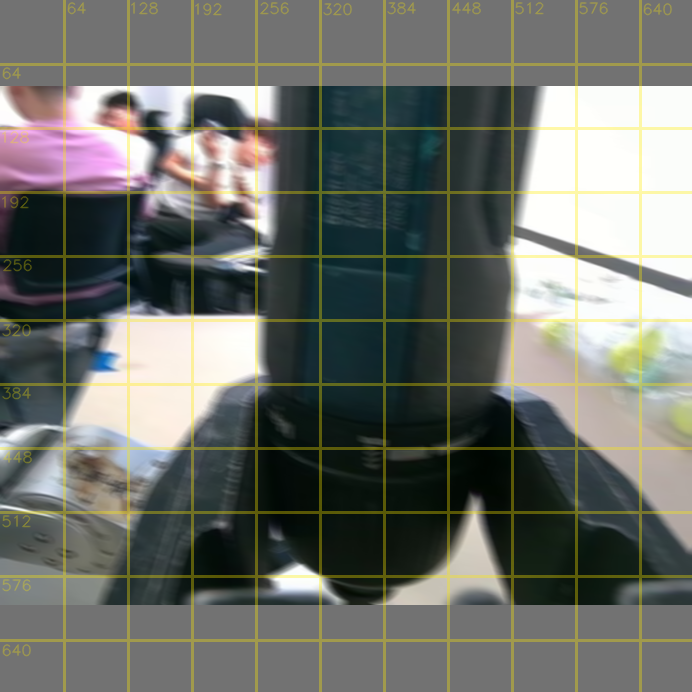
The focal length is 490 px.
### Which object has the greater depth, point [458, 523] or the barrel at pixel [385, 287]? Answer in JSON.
{"result": "point [458, 523]"}

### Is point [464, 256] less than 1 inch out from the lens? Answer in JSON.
{"result": false}

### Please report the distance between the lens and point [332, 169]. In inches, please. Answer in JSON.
{"result_in": 2.4}

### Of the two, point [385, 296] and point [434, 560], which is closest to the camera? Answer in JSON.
{"result": "point [385, 296]"}

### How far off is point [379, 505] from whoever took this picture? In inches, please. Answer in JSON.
{"result_in": 2.9}

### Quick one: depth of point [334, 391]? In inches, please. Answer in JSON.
{"result_in": 2.7}

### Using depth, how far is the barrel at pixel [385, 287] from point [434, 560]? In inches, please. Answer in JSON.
{"result_in": 2.0}

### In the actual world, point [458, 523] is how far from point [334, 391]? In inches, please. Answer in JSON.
{"result_in": 1.4}

